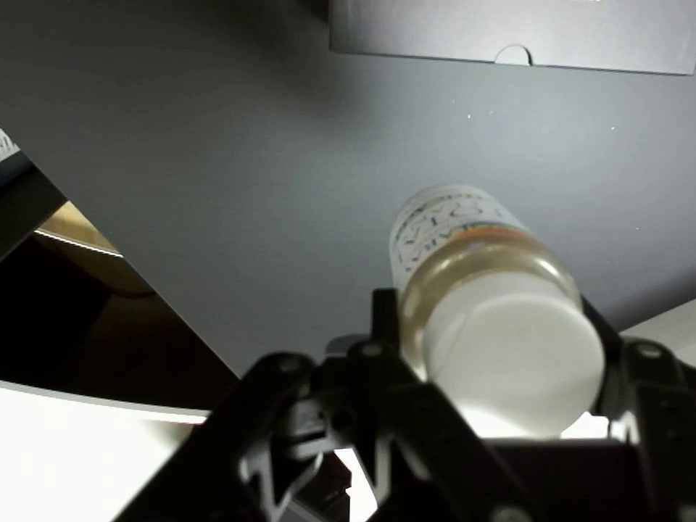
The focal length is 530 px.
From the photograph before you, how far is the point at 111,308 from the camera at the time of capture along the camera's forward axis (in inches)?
56.48

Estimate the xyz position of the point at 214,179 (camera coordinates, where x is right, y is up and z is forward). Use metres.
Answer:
(-0.104, 0.064, 0.427)

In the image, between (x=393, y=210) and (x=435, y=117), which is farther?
(x=393, y=210)

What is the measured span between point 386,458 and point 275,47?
33.8cm

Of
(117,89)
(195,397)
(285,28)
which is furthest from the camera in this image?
(195,397)

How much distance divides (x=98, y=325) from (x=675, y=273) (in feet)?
4.288

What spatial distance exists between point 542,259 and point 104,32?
357mm

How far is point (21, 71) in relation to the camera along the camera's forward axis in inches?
15.39

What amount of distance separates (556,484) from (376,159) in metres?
0.351

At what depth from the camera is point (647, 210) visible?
0.432m

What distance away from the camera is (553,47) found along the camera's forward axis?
27.7cm

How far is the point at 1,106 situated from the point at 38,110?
25mm

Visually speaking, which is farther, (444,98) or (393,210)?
(393,210)

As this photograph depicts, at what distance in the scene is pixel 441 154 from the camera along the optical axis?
412 millimetres

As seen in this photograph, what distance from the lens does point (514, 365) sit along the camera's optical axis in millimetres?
125

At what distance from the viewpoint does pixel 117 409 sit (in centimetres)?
88.0

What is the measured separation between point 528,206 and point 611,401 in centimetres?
32.9

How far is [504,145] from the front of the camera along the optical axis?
40.7cm

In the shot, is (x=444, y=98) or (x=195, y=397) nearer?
(x=444, y=98)

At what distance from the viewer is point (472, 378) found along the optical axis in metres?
0.126

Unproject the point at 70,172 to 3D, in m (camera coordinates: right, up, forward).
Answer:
(-0.213, 0.069, 0.427)

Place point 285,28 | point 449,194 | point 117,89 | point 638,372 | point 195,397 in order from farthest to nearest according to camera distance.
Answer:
point 195,397 > point 117,89 > point 285,28 > point 449,194 > point 638,372

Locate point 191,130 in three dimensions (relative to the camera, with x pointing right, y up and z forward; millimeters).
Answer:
(-117, 98, 408)
